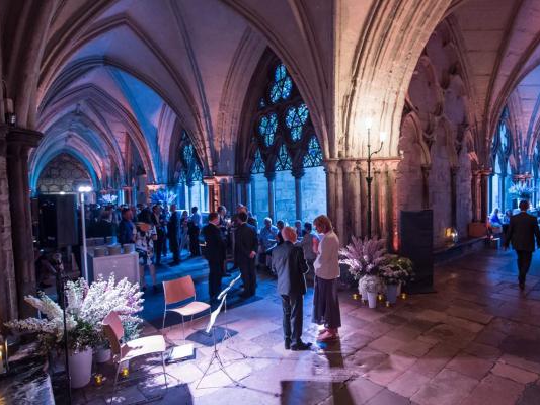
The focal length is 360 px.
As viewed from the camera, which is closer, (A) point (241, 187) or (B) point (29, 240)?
(B) point (29, 240)

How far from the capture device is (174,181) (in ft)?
56.6

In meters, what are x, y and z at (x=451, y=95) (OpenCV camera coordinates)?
(5.37, -3.16, 10.09)

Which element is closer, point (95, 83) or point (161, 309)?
point (161, 309)

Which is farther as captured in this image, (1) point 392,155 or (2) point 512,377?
(1) point 392,155

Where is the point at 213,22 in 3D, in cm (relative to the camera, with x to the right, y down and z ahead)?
(-140, -462, 955)

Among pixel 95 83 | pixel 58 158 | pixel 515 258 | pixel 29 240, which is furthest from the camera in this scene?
pixel 58 158

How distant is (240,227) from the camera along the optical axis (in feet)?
21.6

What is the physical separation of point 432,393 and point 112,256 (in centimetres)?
515

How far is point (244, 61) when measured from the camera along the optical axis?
1069cm

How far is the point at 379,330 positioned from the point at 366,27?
5.27m

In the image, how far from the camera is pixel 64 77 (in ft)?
39.6

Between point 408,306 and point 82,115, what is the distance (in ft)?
63.2

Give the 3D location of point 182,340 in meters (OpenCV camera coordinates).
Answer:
(-1.10, 1.80, 4.90)

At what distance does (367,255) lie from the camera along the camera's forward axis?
233 inches

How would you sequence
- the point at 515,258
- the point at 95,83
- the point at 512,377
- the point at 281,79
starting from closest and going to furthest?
the point at 512,377, the point at 515,258, the point at 281,79, the point at 95,83

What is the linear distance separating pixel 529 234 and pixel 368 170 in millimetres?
3093

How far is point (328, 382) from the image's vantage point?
11.5ft

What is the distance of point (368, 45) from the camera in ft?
21.6

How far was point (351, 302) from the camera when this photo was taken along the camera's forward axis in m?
6.01

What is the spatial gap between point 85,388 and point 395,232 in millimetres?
5942

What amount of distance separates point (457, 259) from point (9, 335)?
9.02 metres

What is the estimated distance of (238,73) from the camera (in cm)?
1101
